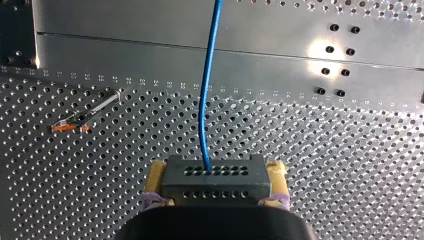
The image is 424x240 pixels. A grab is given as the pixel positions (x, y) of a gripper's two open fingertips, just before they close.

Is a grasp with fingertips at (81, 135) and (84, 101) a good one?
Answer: Yes

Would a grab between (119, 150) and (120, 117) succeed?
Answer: No

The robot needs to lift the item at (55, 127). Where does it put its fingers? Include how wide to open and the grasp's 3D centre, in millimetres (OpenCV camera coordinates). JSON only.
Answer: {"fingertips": [[54, 102], [102, 136]], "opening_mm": 59, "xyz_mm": [-145, -9, 325]}

